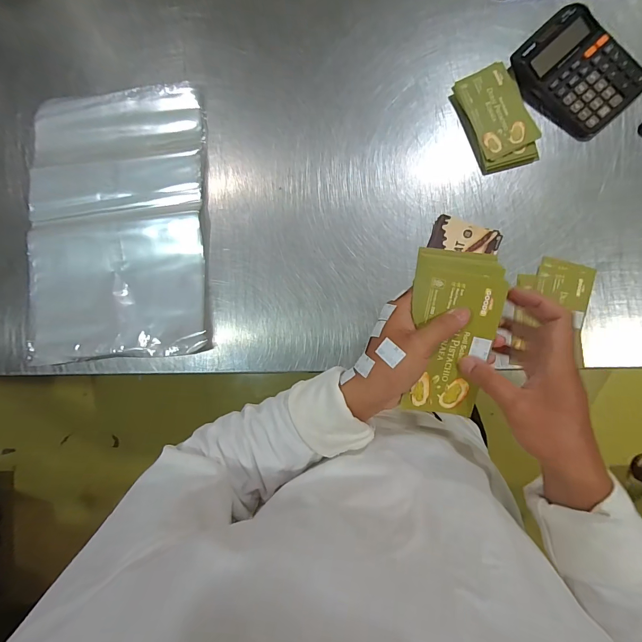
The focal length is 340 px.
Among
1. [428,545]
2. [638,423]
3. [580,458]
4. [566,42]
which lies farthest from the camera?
[638,423]

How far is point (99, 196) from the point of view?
56.9 centimetres

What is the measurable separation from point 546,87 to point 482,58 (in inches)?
4.27

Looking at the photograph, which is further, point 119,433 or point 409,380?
point 119,433

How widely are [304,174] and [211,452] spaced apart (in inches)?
17.01

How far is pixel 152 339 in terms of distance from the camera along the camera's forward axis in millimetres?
553

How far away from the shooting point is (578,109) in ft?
1.56

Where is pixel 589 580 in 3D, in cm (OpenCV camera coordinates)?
(20.9, 20.2, 26.3)

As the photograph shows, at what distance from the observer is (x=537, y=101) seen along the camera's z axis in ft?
1.61

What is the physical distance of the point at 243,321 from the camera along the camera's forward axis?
1.799 ft

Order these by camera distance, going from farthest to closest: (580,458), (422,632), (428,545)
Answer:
(580,458)
(428,545)
(422,632)

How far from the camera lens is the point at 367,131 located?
1.764ft

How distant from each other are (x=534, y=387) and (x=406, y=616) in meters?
0.19

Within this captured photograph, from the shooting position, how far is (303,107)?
551mm

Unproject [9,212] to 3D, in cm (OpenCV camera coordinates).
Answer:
(-64.3, -22.4, 69.8)

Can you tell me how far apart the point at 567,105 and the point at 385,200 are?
0.913ft

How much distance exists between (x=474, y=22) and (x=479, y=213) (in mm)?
302

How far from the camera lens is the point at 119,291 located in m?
0.57

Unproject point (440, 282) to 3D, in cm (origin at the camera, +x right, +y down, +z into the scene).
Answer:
(10.7, -3.5, 30.5)

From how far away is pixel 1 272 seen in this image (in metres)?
0.61

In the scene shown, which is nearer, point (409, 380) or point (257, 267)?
point (409, 380)

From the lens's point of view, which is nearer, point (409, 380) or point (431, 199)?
point (409, 380)

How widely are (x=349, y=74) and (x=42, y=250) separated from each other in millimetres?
599
